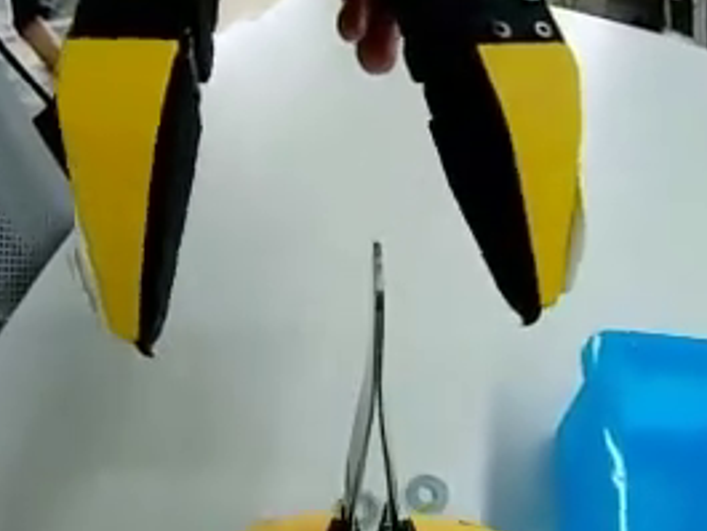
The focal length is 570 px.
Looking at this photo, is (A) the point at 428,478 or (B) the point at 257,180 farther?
(B) the point at 257,180

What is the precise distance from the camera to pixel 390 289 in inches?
10.28

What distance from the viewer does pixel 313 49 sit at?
0.464 m

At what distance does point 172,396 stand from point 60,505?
0.064 metres

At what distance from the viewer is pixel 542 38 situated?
0.095 metres

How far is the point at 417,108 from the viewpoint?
394 mm

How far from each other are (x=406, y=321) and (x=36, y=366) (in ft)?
0.545

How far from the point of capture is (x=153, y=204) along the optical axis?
82 mm

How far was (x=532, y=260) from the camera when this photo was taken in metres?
0.093

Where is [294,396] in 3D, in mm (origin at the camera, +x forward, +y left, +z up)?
(217, 23, -51)

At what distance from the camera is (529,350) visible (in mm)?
239

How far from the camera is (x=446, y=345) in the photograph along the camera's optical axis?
239 mm

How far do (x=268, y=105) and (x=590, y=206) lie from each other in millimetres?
228

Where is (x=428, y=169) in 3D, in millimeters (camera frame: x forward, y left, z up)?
(336, -45, 58)

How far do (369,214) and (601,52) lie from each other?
39.7cm

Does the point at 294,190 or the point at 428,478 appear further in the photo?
the point at 294,190

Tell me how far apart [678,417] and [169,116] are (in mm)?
215

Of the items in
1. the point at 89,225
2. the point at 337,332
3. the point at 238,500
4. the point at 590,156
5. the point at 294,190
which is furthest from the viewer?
the point at 590,156

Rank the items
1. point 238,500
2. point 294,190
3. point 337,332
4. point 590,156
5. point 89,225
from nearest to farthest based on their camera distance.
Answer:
point 89,225 → point 238,500 → point 337,332 → point 294,190 → point 590,156

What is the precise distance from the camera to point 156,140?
8.2cm

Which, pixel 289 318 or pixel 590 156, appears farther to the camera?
pixel 590 156

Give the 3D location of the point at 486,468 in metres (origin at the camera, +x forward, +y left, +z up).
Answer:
(0.197, -0.049, -0.076)

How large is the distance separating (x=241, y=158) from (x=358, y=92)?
12.1 cm
